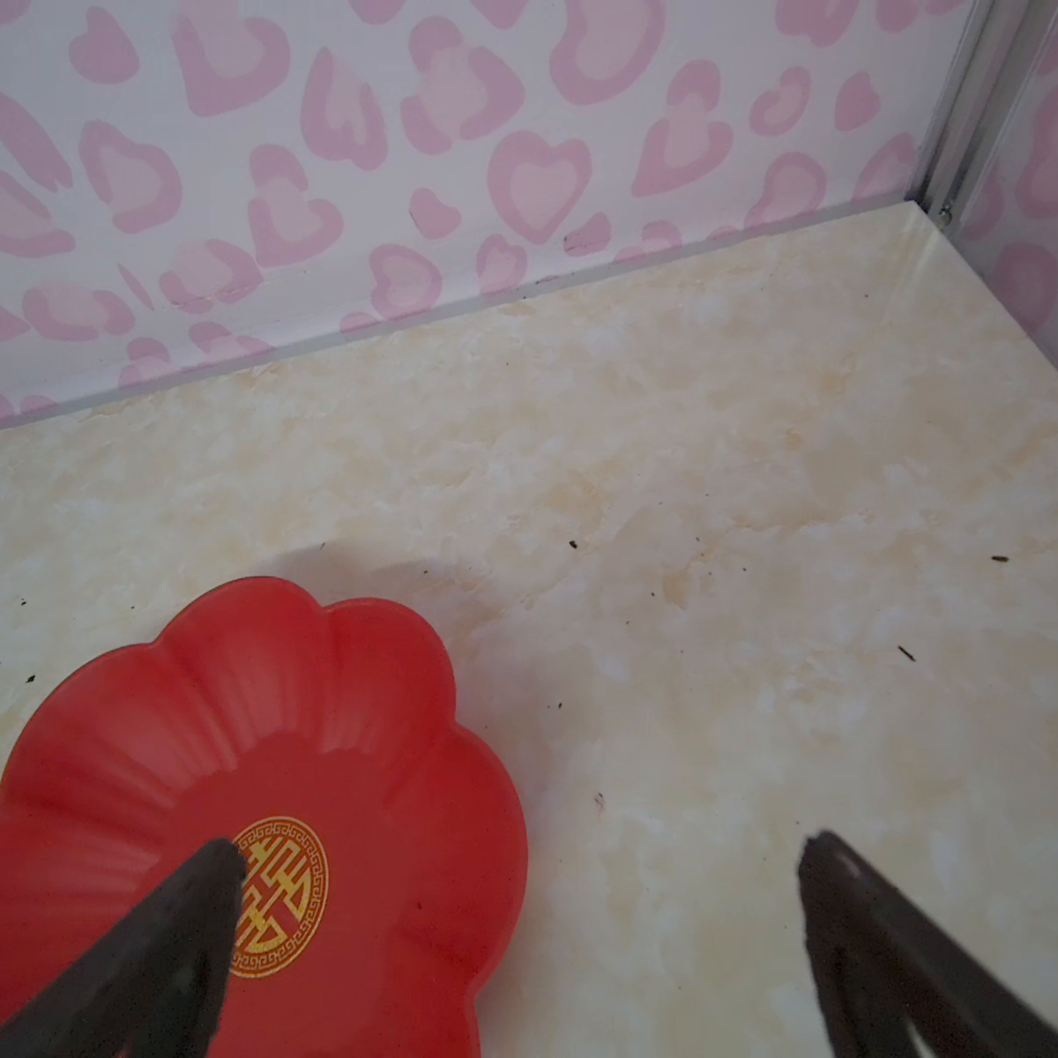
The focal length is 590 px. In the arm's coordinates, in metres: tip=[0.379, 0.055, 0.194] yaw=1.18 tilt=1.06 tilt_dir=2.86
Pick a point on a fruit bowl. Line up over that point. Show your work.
Fruit bowl: pixel (270, 729)
Spot straight below the gripper: (595, 913)
Error right in the picture ≈ -0.160 m
Error up in the picture ≈ 0.079 m
Picture right, in the arm's axes = (cos(yaw), sin(yaw)) = (cos(1.18), sin(1.18)) = (0.381, 0.925)
Picture up, in the arm's axes = (-sin(yaw), cos(yaw)) = (-0.925, 0.381)
Move = error right · picture right + error up · picture up = -0.160 · (0.381, 0.925) + 0.079 · (-0.925, 0.381) = (-0.134, -0.118) m
Target = tip + move = (0.379, 0.055) + (-0.134, -0.118) = (0.245, -0.063) m
Distance to move = √((-0.134)² + (-0.118)²) = 0.179 m
Lined up before the move (within 0.02 m)? 0.179 ≥ 0.02, so no
